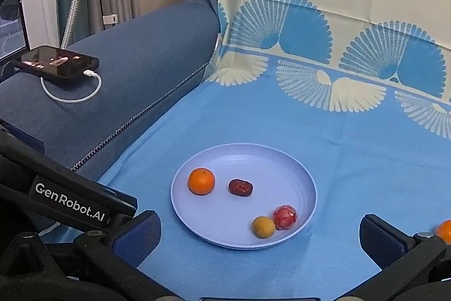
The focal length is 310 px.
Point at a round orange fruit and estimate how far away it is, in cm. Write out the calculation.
Pixel: (200, 179)
Endpoints: (187, 181), (215, 181)
Span in the image = 215 − 187 = 28 px
Actual span ≈ 4.0 cm
Depth = focal length × actual span / span in the image = 310 × 4.0 / 28 = 44.3 cm
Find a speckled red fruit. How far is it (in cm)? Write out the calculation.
Pixel: (284, 215)
Endpoints: (274, 222), (296, 212)
Span in the image = √((296 − 274)² + (222 − 212)²) = 24 px
Actual span ≈ 3.1 cm
Depth = focal length × actual span / span in the image = 310 × 3.1 / 24 = 40.0 cm
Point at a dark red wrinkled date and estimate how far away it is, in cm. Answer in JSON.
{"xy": [239, 187], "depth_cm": 43.2}
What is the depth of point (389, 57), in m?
0.702
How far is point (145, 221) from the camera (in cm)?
11.7
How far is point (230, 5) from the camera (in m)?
0.762
